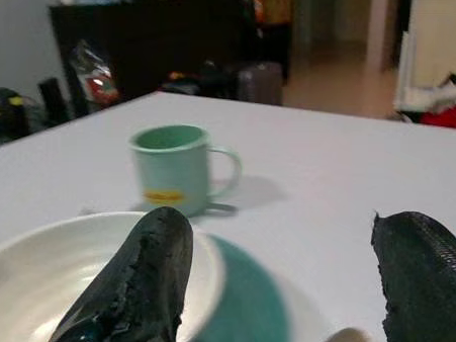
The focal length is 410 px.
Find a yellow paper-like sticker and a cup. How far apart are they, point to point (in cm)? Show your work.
Yellow paper-like sticker: at (161, 197), depth: about 40.0 cm
Cup: at (170, 157), depth: about 38.1 cm
Offset in the image plane: about 4.0 cm
Depth offset = 40.0 - 38.1 = 1.9 cm
Distance = sqrt(offset in the image plane^2 + depth offset^2) = sqrt(4.0^2 + 1.9^2) = 4.4 cm
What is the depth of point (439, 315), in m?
0.070
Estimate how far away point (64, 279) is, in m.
0.272
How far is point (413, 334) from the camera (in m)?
0.080
